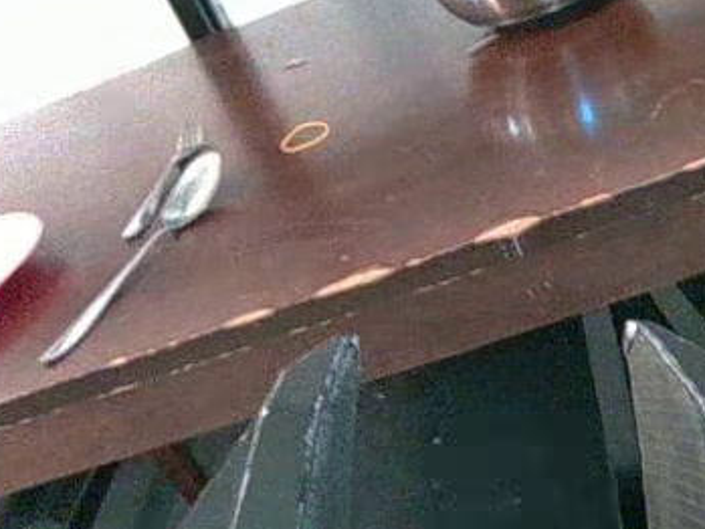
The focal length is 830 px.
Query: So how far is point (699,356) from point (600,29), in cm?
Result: 44.5 centimetres
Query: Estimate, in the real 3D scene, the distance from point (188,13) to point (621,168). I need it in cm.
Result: 82.3 centimetres
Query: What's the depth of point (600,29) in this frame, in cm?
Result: 49.2 centimetres
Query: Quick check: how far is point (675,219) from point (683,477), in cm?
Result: 27.6 centimetres
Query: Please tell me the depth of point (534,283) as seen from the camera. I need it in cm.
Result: 36.1 centimetres
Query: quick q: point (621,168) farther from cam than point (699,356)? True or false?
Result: true
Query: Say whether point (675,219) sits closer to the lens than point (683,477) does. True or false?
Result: false
